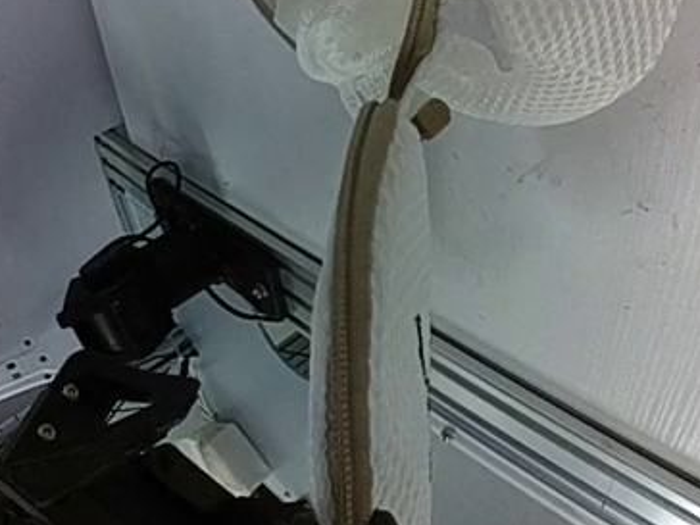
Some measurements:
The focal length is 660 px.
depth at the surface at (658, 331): 28.4 centimeters
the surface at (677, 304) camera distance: 26.8 centimeters
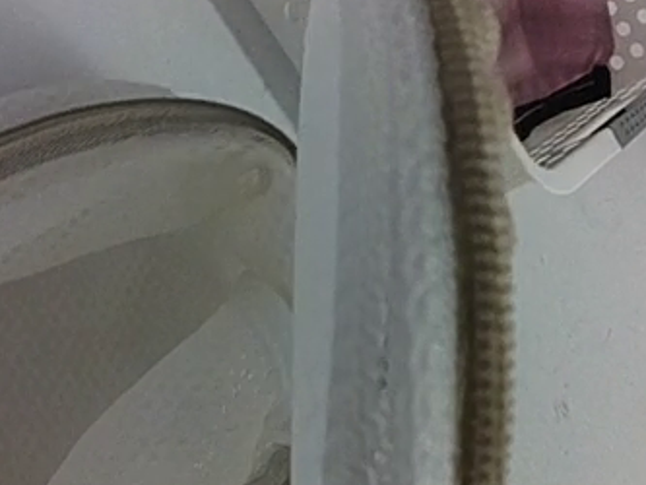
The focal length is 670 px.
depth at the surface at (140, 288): 21.6 centimeters
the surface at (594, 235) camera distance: 35.9 centimeters
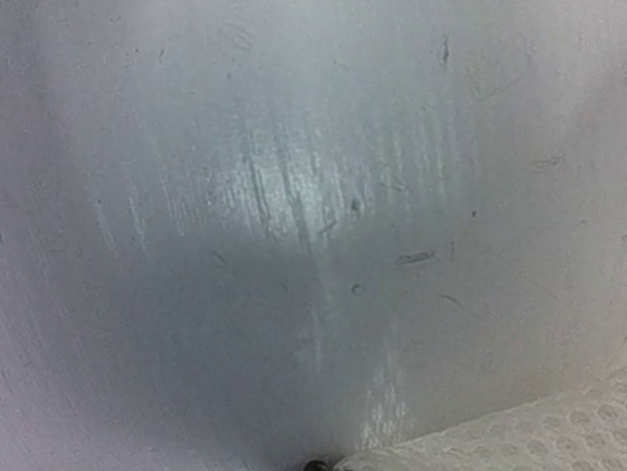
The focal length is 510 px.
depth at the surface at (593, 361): 10.9 centimeters
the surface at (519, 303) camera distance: 9.5 centimeters
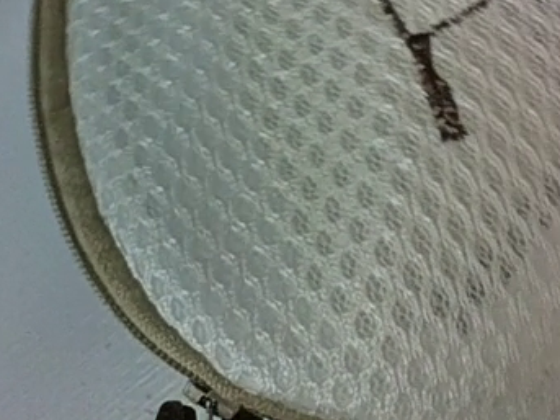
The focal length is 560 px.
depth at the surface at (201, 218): 8.4 centimeters
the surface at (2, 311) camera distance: 28.2 centimeters
